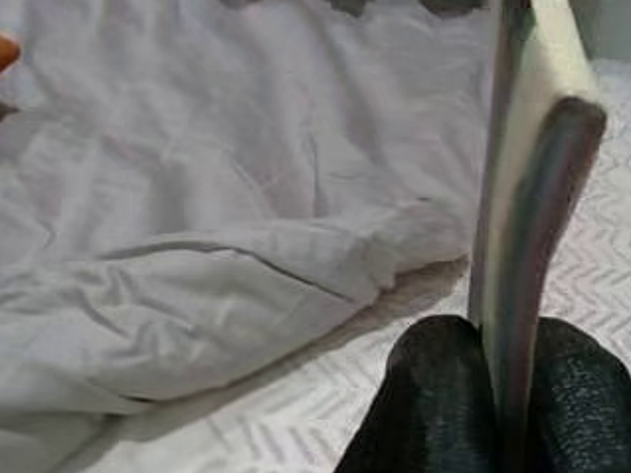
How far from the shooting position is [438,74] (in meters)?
0.921

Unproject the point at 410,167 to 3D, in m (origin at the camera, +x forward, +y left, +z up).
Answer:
(0.729, -0.087, 0.062)

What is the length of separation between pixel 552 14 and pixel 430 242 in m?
0.521

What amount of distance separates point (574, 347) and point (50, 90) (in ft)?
2.804

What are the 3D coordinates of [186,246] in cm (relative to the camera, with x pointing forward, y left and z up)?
(52.5, 7.9, -0.7)

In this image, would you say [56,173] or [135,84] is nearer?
[56,173]

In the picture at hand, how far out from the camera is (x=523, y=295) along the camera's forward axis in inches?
2.73

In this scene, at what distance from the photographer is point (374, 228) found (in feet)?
1.813

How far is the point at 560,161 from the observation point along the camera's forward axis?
60mm

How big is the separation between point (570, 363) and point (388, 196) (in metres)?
0.582

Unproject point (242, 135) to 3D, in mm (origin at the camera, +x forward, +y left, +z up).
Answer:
(783, 66, 94)

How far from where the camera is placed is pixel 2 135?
77.7cm

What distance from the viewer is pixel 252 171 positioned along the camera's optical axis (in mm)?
721

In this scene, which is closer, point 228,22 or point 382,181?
point 382,181

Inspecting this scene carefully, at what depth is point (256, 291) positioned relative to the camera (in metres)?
0.508

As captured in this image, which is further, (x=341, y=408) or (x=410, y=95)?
(x=410, y=95)

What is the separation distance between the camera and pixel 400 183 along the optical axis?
0.691 m

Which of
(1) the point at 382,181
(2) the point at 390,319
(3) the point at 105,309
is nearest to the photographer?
(3) the point at 105,309

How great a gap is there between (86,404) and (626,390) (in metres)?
0.407

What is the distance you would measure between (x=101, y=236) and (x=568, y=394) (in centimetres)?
58.4

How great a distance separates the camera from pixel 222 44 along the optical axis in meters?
0.980

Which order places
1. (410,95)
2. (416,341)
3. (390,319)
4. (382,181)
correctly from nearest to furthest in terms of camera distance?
(416,341) → (390,319) → (382,181) → (410,95)
